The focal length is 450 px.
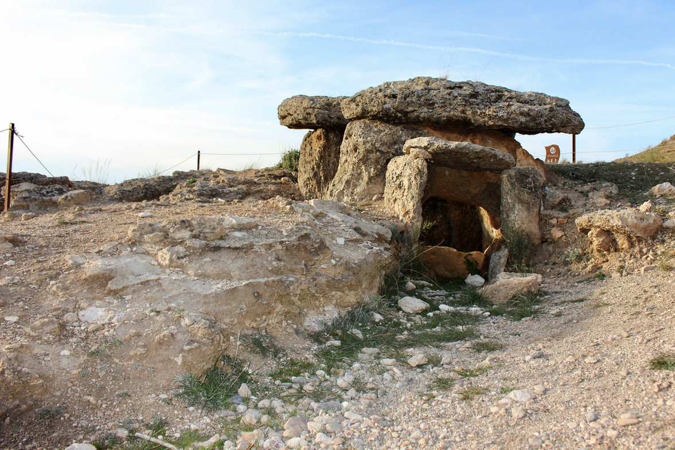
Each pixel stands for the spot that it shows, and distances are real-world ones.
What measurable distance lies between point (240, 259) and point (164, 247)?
0.75 m

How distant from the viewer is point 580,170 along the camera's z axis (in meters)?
7.64

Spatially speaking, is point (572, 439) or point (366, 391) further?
point (366, 391)

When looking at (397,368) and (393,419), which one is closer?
(393,419)

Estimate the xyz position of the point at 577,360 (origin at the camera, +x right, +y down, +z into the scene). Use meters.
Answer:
(1.71, 0.96, 3.18)

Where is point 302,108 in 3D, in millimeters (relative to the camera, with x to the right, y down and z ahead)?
(-650, -2167, 8289)

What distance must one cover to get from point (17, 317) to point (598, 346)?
4.30 m

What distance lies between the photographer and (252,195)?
838 centimetres

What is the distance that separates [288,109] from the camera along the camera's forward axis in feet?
27.9

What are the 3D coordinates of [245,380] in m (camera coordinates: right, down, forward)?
(-0.70, 1.19, 3.40)

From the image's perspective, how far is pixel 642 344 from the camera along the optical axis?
3.19 metres

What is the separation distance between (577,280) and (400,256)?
2.12m

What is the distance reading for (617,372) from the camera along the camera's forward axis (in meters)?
2.88

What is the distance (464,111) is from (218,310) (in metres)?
4.87

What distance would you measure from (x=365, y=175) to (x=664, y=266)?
405 cm

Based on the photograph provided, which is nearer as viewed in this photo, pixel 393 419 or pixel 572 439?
pixel 572 439

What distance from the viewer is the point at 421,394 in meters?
3.14

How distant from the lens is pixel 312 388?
3359 mm

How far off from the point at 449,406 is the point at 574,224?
419 centimetres

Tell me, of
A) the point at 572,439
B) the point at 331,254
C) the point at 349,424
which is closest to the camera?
the point at 572,439

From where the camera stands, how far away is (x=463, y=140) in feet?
23.4

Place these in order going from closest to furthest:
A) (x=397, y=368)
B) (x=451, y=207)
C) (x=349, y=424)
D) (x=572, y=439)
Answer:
(x=572, y=439) → (x=349, y=424) → (x=397, y=368) → (x=451, y=207)

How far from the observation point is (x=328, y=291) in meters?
4.61
